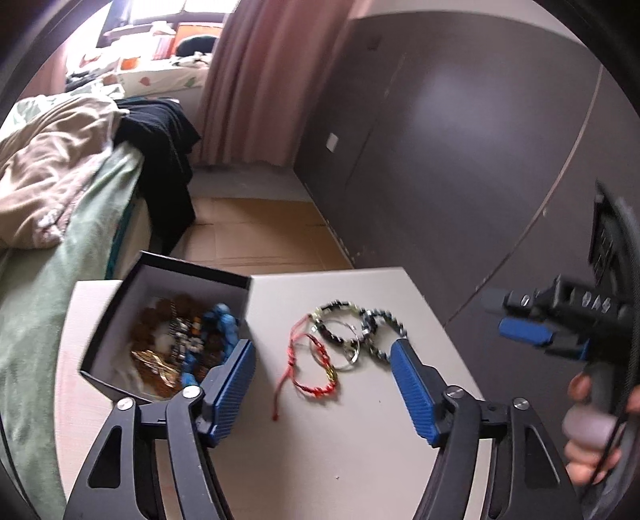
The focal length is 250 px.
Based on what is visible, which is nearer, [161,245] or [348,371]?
[348,371]

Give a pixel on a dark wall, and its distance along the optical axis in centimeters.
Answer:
[460,140], 55.9 centimeters

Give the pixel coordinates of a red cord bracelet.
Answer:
(312,368)

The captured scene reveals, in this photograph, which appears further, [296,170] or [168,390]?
[296,170]

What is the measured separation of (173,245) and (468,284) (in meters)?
1.02

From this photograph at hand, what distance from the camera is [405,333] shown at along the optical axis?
0.891 ft

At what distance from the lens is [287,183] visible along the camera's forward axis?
4.853ft

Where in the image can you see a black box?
(120, 316)

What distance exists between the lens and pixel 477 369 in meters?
0.56

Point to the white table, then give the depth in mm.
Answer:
[320, 448], 165 mm

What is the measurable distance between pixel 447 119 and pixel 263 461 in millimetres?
884

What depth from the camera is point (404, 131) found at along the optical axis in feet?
2.44

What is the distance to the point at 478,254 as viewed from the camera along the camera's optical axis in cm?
56.6

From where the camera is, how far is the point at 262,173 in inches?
57.93

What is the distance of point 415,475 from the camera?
0.16 meters

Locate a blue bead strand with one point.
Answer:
(224,324)

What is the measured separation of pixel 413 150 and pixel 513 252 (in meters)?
0.48

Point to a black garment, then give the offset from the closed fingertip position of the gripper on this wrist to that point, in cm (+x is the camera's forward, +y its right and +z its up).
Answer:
[164, 132], offset (37.5, -45.0, 45.1)

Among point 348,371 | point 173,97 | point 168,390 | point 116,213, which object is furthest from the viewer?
point 173,97

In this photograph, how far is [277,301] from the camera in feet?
0.85

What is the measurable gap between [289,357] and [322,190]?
1.21m

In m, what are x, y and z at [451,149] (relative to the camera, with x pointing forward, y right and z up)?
(0.593, 0.389, 0.387)

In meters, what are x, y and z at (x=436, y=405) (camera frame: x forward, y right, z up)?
(0.066, 0.037, -0.041)
